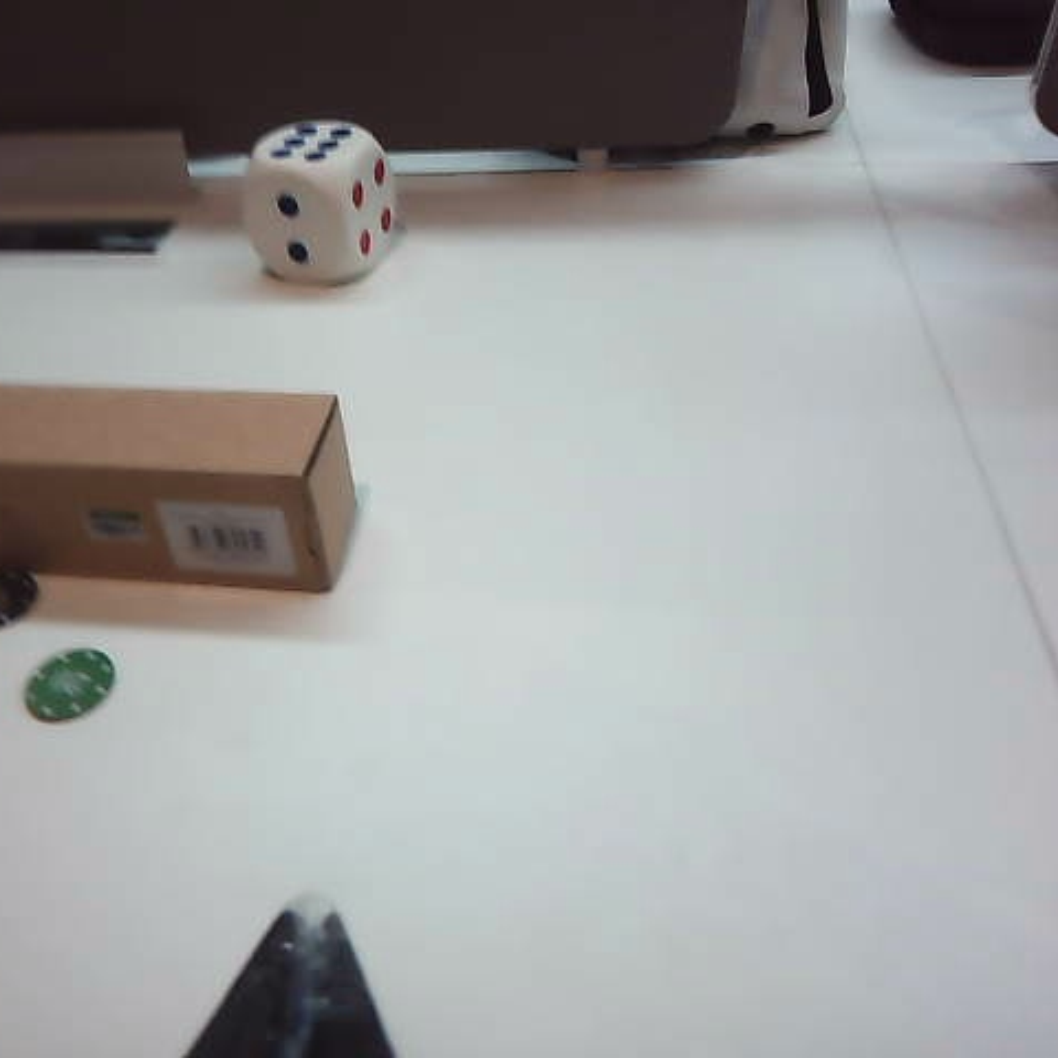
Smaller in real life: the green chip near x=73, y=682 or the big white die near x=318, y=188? the green chip
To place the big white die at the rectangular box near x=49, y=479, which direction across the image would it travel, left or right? left
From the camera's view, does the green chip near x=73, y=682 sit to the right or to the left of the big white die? left
